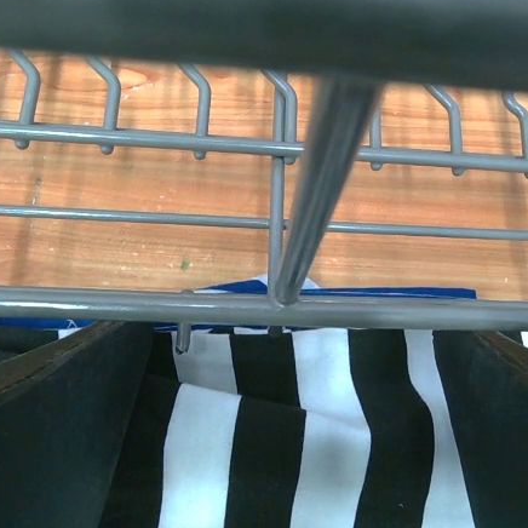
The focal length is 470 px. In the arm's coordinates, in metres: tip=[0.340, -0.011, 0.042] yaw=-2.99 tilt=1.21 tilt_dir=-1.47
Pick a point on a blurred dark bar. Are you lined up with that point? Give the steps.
Blurred dark bar: pixel (315, 17)
Going straight down, the gripper lands at: (290, 316)
Offset right in the picture ≈ -0.010 m (as if seen from straight overhead; perspective puts the point's pixel right of the landing spot)
Offset up in the picture ≈ -0.003 m
Picture right, in the arm's axes = (cos(yaw), sin(yaw)) = (cos(-2.99), sin(-2.99)) = (-0.989, -0.151)
Picture up, in the arm's axes = (-sin(yaw), cos(yaw)) = (0.151, -0.989)
Move = offset right · picture right + offset up · picture up = -0.010 · (-0.989, -0.151) + (-0.003) · (0.151, -0.989) = (0.009, 0.004) m
Target = tip + move = (0.340, -0.011) + (0.009, 0.004) = (0.349, -0.007) m
Length of the move = √(0.009² + 0.004²) = 0.010 m
Lined up (within 0.02 m)? 0.010 < 0.02, so yes
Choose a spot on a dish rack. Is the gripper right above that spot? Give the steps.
Dish rack: pixel (472, 314)
Going straight down, the gripper lands at: (290, 316)
Offset right in the picture ≈ 0.033 m
Offset up in the picture ≈ -0.010 m
Picture right, in the arm's axes = (cos(yaw), sin(yaw)) = (cos(-2.99), sin(-2.99)) = (-0.989, -0.151)
Picture up, in the arm's axes = (-sin(yaw), cos(yaw)) = (0.151, -0.989)
Move = offset right · picture right + offset up · picture up = 0.033 · (-0.989, -0.151) + (-0.010) · (0.151, -0.989) = (-0.034, 0.005) m
Target = tip + move = (0.340, -0.011) + (-0.034, 0.005) = (0.306, -0.006) m
Length of the move = √((-0.034)² + 0.005²) = 0.034 m
Lined up (within 0.02 m)? 0.034 ≥ 0.02, so no
